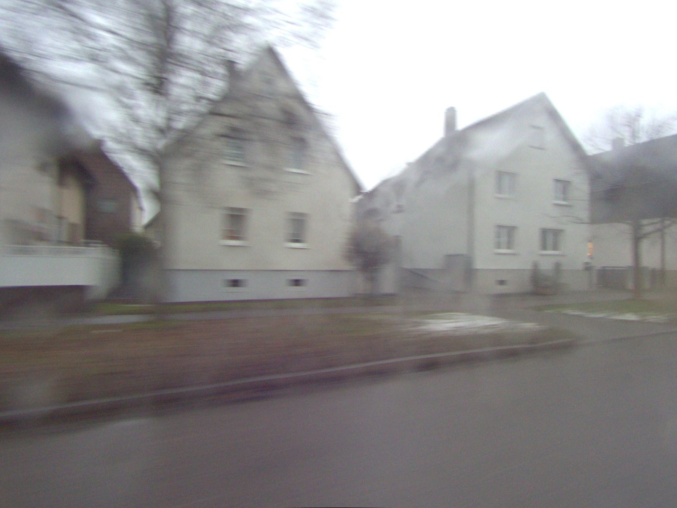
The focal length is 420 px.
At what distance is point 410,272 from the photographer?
82.5 ft

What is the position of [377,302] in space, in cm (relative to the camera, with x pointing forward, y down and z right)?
(1253, 139, 118)

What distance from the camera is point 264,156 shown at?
51.6ft

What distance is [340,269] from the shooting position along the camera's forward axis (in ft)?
57.0

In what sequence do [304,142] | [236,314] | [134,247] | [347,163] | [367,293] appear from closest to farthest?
[304,142], [236,314], [367,293], [347,163], [134,247]

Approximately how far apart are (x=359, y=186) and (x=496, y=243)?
8.17 meters

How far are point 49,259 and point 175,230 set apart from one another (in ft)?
12.7

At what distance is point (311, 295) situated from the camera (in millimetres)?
14048

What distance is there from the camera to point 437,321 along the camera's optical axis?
8326mm

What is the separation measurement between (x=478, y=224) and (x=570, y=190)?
7.05 meters

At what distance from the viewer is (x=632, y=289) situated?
16016 millimetres

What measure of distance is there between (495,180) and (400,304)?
12.1 m

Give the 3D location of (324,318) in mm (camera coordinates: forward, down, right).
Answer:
(8200, 1223, -275)

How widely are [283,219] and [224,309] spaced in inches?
288

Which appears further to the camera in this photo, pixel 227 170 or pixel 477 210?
pixel 477 210

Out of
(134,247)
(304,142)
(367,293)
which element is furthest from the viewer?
(134,247)

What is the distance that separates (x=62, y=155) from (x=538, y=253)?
25697mm

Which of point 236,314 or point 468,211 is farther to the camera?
point 468,211

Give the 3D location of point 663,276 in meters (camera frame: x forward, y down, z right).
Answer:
(27.18, 1.44, 21.28)

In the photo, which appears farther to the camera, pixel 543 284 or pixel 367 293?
pixel 543 284

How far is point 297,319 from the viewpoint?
26.2 feet

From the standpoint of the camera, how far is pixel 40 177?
1791 cm

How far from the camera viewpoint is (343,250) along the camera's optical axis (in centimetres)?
1718
